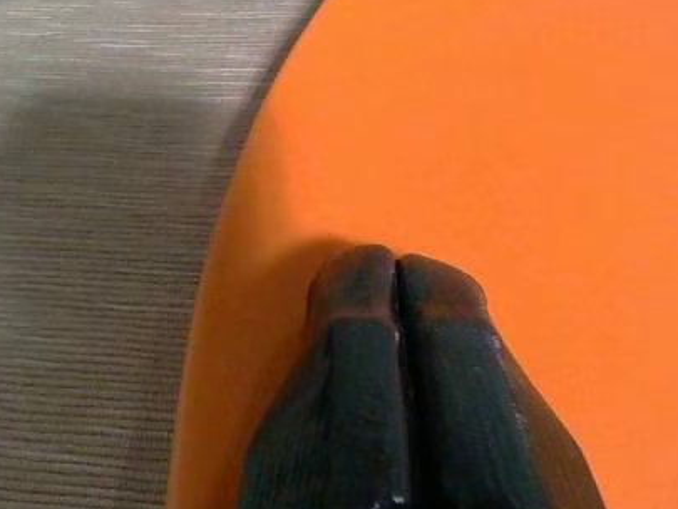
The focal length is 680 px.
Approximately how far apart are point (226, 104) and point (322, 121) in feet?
0.097

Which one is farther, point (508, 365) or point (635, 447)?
point (635, 447)

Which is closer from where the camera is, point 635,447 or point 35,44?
point 635,447

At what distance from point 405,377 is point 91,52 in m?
0.136

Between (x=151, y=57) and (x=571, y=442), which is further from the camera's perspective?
(x=151, y=57)

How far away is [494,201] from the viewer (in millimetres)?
118

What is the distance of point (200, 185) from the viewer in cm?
13.8

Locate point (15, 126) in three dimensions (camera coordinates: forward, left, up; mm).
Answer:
(155, 75, 30)

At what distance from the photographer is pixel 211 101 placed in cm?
15.2

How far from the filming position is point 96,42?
0.170 metres

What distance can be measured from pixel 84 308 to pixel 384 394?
3.11 inches

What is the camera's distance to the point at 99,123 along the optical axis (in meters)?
0.153

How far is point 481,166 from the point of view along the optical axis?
122 mm

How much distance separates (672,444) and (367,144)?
0.070 m

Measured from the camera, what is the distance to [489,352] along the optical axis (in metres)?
0.070

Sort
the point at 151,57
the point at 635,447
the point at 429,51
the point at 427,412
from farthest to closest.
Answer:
the point at 151,57 → the point at 429,51 → the point at 635,447 → the point at 427,412

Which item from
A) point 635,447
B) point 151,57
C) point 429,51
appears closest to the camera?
point 635,447

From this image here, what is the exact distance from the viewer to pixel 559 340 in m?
0.104

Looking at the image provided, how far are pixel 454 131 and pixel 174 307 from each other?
6.1cm

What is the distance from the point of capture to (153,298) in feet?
0.407

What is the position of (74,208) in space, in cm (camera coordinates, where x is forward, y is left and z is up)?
(13.9, 5.5, 0.9)

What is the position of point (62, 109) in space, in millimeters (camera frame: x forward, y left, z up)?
(157, 65, 34)
